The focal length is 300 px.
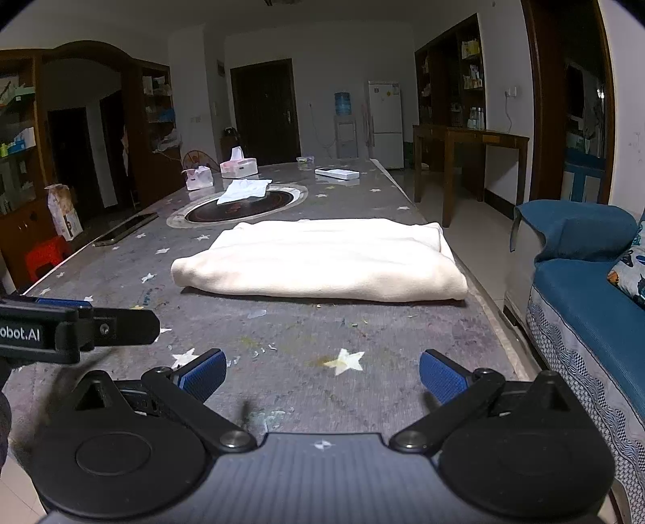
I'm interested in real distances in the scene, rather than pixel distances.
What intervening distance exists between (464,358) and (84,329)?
0.225 metres

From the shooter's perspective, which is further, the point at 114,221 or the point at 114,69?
the point at 114,221

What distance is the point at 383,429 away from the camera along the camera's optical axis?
5.85 inches

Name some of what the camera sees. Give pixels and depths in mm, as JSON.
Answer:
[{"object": "star-patterned table", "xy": [282, 335], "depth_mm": 228}, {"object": "cream garment", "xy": [323, 260], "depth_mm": 273}]

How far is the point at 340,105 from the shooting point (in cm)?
434.5

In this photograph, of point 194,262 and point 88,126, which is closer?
point 194,262

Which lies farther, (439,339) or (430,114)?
(430,114)

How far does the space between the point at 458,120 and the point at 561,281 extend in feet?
12.827

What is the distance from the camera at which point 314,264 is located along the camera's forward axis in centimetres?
26.8

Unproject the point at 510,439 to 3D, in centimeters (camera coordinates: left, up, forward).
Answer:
(-4.0, -3.4, 4.7)

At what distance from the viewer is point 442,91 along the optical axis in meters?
3.553

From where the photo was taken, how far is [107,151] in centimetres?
363.9

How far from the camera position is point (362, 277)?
247mm

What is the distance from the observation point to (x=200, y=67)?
3.294 meters

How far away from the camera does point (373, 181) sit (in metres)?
0.685

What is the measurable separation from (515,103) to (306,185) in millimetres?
2385

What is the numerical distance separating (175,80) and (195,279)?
4.708 m

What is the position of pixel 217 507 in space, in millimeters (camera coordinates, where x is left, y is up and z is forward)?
(17, -37, 36)
